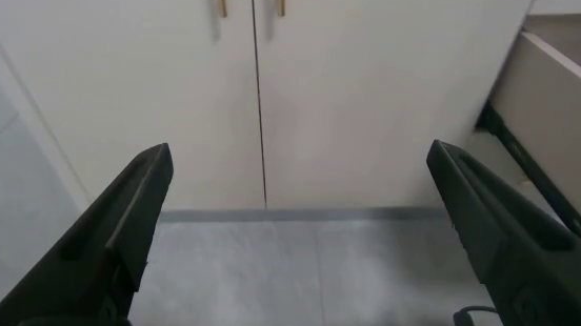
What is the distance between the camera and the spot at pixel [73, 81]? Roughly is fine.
57 cm.
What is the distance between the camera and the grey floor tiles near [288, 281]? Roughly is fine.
84 cm.
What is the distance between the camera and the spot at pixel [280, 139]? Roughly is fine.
69 cm.
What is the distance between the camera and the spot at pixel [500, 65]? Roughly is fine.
60 cm.
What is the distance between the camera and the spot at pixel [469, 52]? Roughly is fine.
58 cm.
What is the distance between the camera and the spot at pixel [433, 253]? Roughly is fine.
89 cm.
